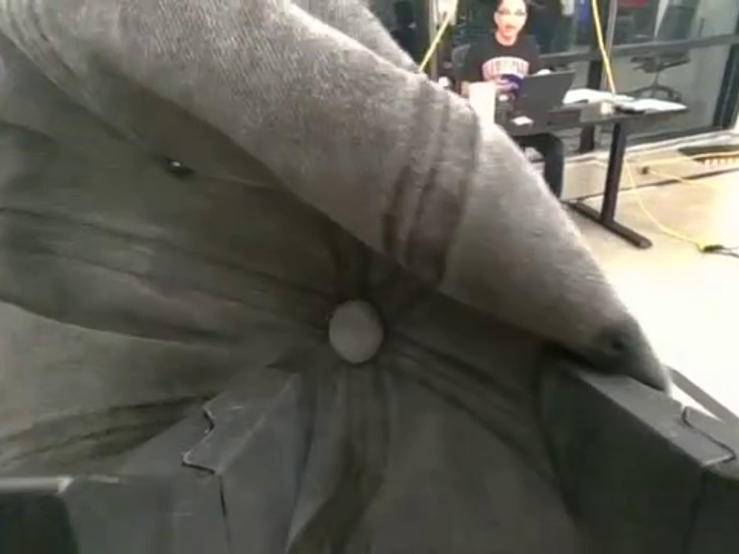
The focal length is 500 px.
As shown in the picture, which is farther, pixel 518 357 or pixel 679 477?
pixel 518 357

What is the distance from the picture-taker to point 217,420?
70 mm

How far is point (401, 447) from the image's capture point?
104 millimetres

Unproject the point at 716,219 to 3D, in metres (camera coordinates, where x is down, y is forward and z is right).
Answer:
(-0.375, 3.130, 2.254)

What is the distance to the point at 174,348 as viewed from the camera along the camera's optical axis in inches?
4.16

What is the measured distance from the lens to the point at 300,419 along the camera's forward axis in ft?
0.294

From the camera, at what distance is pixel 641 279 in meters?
2.616

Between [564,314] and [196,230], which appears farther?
[196,230]

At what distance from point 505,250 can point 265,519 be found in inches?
2.25

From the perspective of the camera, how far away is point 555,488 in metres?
0.098

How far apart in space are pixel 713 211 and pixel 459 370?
389.6 cm

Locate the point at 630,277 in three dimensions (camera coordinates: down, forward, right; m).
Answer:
(0.004, 2.629, 1.408)

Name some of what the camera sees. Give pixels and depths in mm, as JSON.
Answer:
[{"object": "top button", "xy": [354, 328], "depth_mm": 106}]

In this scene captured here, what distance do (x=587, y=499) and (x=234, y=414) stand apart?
6.0 centimetres

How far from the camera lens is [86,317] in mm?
105

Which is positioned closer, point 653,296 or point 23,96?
point 23,96

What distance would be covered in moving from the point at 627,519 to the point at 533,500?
2.8cm

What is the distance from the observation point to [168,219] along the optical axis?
10.7 centimetres
